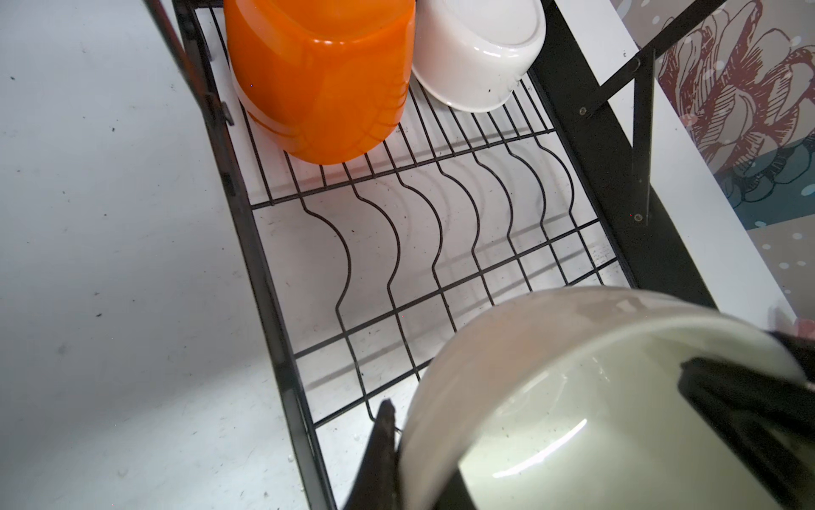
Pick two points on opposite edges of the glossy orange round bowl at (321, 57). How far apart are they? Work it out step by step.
Real size ≈ 10.7 cm
Edge pixels: (234, 82), (408, 82)
Size in the image = 408 - 234 = 174 px
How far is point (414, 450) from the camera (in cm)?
6.4
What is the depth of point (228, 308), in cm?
18.2
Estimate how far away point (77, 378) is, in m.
0.155
